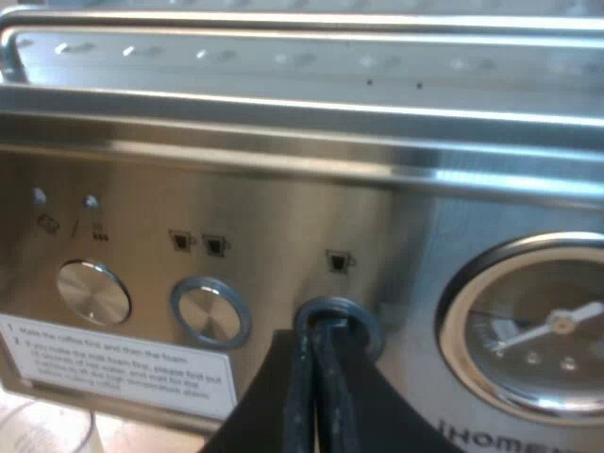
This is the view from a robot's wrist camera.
Find the depth of the white instruction label at <113, 372>. Measure in millimeters. roughly 155mm
Looking at this photo, what's the depth of the pressure gauge at <552, 330>, in millimeters? roughly 114mm
Would the ringed button at <338, 319> be more than 69mm from the camera in this shot? Reply YES or NO. YES
From the camera, how far is the surface at <137, 143>, in millimeters? roughly 113mm
How far away does the surface at <211, 274> sit from the point where this was shot, in millimeters? roughly 127mm
Estimate the distance between the camera and the surface at <68, 202>. Measure in millimeters. roughly 126mm
